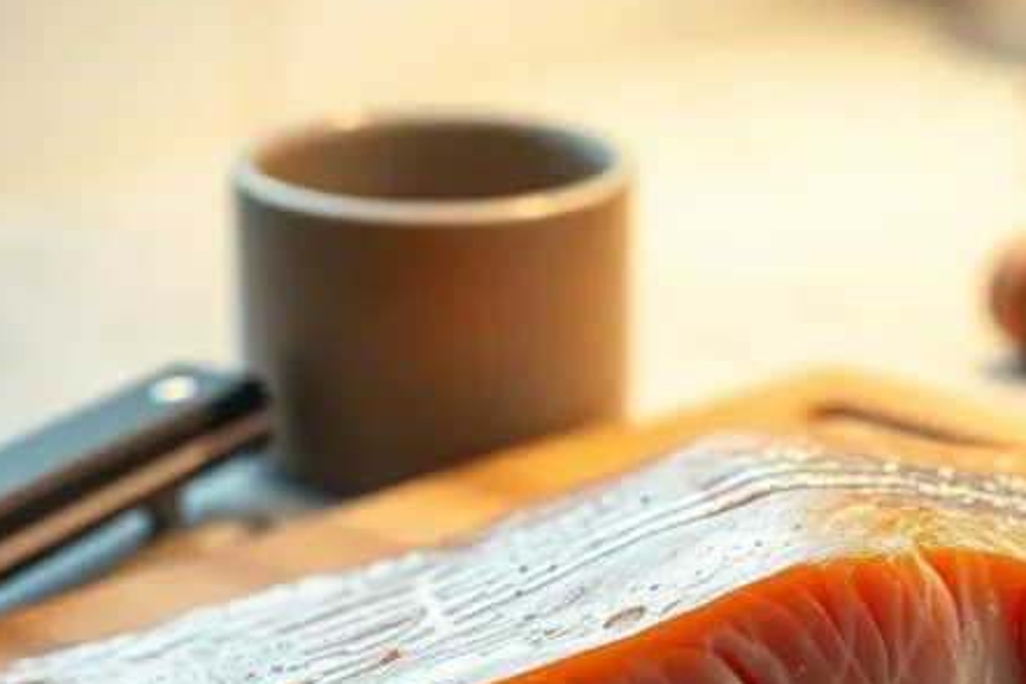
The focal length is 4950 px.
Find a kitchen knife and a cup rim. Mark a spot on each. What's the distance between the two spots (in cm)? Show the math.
Kitchen knife: pixel (24, 503), depth ≈ 99.5 cm
Cup rim: pixel (422, 205), depth ≈ 108.5 cm
Difference in the image plane ≈ 10.0 cm
Depth difference = 108.5 - 99.5 = 9.0 cm
Straight-line distance = √(difference in the image plane² + depth difference²) = √(10.0² + 9.0²) = 13.5 cm
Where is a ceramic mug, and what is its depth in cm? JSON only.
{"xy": [429, 287], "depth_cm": 105.8}
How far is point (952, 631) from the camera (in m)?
0.863
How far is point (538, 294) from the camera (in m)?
1.068
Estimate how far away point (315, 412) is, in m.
1.083
